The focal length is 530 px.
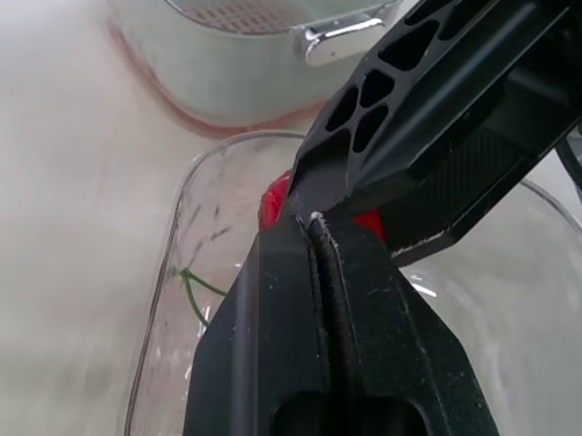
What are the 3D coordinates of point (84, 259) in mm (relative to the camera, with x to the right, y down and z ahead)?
(-89, 18, 225)

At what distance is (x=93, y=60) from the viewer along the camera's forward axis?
31.1cm

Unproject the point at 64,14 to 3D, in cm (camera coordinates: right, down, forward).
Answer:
(-15.0, -13.4, 33.5)

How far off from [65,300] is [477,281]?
0.19m

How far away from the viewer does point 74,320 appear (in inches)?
8.14

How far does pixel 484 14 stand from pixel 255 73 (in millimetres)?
178

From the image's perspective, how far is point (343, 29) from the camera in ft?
0.84

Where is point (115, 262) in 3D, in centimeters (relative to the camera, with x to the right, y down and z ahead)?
(-7.6, 1.9, 22.7)

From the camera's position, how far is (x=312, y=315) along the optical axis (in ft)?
0.22

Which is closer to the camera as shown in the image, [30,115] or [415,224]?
[415,224]

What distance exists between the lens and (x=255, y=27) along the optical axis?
35.4 centimetres

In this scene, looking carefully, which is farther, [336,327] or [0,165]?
[0,165]

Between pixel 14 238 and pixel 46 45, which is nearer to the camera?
pixel 14 238

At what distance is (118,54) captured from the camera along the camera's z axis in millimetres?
319

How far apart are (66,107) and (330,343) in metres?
0.26

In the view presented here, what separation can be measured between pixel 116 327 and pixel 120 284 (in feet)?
0.07

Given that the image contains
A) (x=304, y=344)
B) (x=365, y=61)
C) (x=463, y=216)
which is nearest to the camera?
(x=304, y=344)

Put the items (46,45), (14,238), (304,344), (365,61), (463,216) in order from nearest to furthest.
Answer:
(304,344) < (365,61) < (463,216) < (14,238) < (46,45)

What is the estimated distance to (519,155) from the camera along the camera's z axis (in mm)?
129

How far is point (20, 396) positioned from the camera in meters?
0.19

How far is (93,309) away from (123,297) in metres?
0.01

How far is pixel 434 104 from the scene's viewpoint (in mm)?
93
